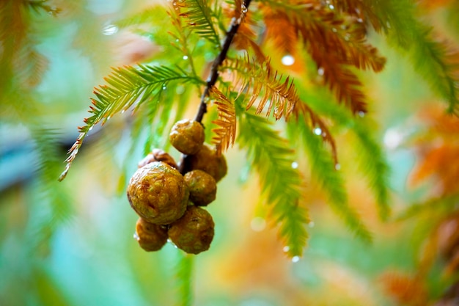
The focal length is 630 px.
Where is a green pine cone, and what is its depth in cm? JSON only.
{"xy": [193, 230], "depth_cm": 24.4}
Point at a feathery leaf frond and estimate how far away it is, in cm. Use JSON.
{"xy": [276, 179], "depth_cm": 29.9}
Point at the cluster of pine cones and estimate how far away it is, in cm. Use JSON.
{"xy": [177, 193], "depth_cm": 23.6}
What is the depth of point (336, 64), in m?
0.317
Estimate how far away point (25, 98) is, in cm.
33.6
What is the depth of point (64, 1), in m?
0.320
